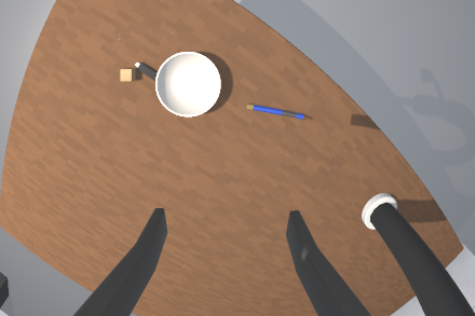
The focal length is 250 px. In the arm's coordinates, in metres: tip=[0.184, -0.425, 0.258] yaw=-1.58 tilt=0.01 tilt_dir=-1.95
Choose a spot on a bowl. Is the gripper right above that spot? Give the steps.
Bowl: at (188, 84)
Spot straight below the gripper: (226, 108)
Gap right in the image ≈ -0.063 m
Gap up in the image ≈ 0.040 m
Image right, in the arm's axes = (cos(yaw), sin(yaw)) = (cos(-1.58), sin(-1.58)) = (-0.009, -1.000)
Image up, in the arm's axes = (-sin(yaw), cos(yaw)) = (1.000, -0.009)
Move = gap right · image right + gap up · image up = -0.063 · (-0.009, -1.000) + 0.040 · (1.000, -0.009) = (0.041, 0.063) m
Target = tip + move = (0.184, -0.425) + (0.041, 0.063) = (0.225, -0.362) m
Length of the move = √(0.041² + 0.063²) = 0.075 m
Lined up (within 0.02 m)? 0.075 ≥ 0.02, so no
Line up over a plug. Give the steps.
Plug: at (146, 70)
Spot straight below the gripper: (226, 108)
Gap right in the image ≈ -0.135 m
Gap up in the image ≈ 0.067 m
Image right, in the arm's axes = (cos(yaw), sin(yaw)) = (cos(-1.58), sin(-1.58)) = (-0.009, -1.000)
Image up, in the arm's axes = (-sin(yaw), cos(yaw)) = (1.000, -0.009)
Move = gap right · image right + gap up · image up = -0.135 · (-0.009, -1.000) + 0.067 · (1.000, -0.009) = (0.068, 0.134) m
Target = tip + move = (0.184, -0.425) + (0.068, 0.134) = (0.252, -0.291) m
Length of the move = √(0.068² + 0.134²) = 0.150 m
Lined up already (within 0.02 m)? 0.150 ≥ 0.02, so no
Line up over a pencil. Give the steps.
Pencil: at (276, 111)
Spot straight below the gripper: (226, 108)
Gap right in the image ≈ 0.083 m
Gap up in the image ≈ -0.001 m
Image right, in the arm's axes = (cos(yaw), sin(yaw)) = (cos(-1.58), sin(-1.58)) = (-0.009, -1.000)
Image up, in the arm's axes = (-sin(yaw), cos(yaw)) = (1.000, -0.009)
Move = gap right · image right + gap up · image up = 0.083 · (-0.009, -1.000) + (-0.001) · (1.000, -0.009) = (-0.002, -0.083) m
Target = tip + move = (0.184, -0.425) + (-0.002, -0.083) = (0.182, -0.508) m
Length of the move = √((-0.002)² + (-0.083)²) = 0.083 m
Lined up already (within 0.02 m)? 0.083 ≥ 0.02, so no
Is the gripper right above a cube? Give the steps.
Cube: at (127, 74)
Spot straight below the gripper: (226, 108)
Gap right in the image ≈ -0.163 m
Gap up in the image ≈ 0.062 m
Image right, in the arm's axes = (cos(yaw), sin(yaw)) = (cos(-1.58), sin(-1.58)) = (-0.009, -1.000)
Image up, in the arm's axes = (-sin(yaw), cos(yaw)) = (1.000, -0.009)
Move = gap right · image right + gap up · image up = -0.163 · (-0.009, -1.000) + 0.062 · (1.000, -0.009) = (0.063, 0.162) m
Target = tip + move = (0.184, -0.425) + (0.063, 0.162) = (0.247, -0.263) m
Length of the move = √(0.063² + 0.162²) = 0.174 m
Lined up (within 0.02 m)? 0.174 ≥ 0.02, so no
